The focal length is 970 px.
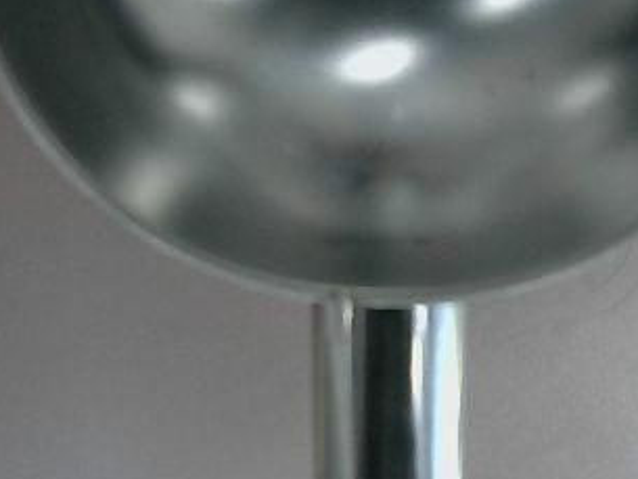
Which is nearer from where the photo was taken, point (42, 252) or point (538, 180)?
point (538, 180)

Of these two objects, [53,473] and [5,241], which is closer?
[5,241]

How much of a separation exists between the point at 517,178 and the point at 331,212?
22 mm

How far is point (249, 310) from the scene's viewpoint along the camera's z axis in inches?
16.02

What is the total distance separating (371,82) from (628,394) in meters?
0.410

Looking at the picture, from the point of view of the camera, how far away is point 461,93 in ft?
0.358

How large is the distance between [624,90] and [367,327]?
43mm

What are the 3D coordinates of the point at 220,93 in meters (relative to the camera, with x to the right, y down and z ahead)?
(-0.011, -0.017, 0.111)

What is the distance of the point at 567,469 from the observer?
20.15 inches

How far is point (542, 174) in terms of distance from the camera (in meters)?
0.113

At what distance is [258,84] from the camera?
0.110m

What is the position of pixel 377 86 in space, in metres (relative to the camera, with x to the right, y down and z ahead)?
(0.007, -0.017, 0.108)

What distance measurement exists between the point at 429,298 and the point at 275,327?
316 millimetres

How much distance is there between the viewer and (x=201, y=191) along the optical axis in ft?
0.371

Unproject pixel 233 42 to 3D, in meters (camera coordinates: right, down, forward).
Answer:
(-0.010, -0.023, 0.110)

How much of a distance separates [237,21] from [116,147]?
0.021 m

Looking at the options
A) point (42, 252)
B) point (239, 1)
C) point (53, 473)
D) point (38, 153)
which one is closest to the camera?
point (239, 1)

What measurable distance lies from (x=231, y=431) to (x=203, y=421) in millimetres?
15

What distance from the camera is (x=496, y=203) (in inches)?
4.40

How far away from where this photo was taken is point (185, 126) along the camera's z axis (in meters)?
0.112

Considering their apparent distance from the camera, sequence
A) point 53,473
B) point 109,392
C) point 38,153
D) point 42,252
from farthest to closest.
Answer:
point 53,473
point 109,392
point 42,252
point 38,153

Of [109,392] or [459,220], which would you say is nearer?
[459,220]

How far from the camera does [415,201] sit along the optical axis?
11.0 cm
